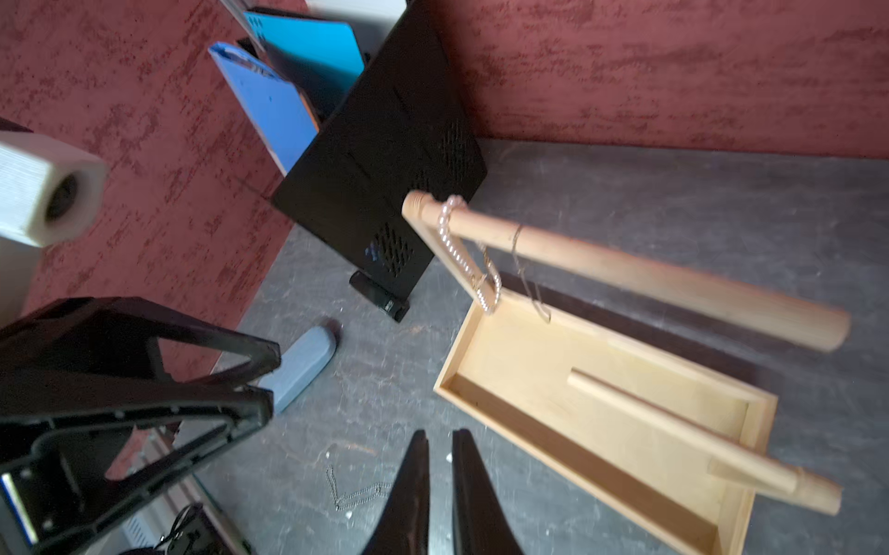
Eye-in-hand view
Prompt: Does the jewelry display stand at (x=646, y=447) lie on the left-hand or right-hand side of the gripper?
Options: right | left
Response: right

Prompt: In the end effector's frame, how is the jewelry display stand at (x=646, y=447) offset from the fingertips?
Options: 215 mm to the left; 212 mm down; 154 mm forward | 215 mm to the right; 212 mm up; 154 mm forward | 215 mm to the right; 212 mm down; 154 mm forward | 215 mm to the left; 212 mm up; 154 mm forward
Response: 215 mm to the right; 212 mm down; 154 mm forward

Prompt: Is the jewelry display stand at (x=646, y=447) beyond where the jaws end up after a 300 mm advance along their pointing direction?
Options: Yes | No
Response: No

